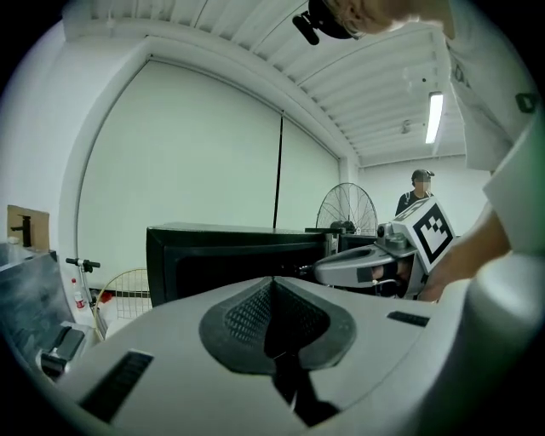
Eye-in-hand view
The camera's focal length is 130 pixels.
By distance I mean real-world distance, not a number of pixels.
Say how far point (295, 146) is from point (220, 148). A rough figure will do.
104 cm
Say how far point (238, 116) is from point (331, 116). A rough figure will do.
157 cm
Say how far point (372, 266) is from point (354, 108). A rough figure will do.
246 cm
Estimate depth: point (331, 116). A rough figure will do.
168 cm
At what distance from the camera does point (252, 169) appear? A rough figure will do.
122 cm
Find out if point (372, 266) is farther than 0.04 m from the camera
Yes
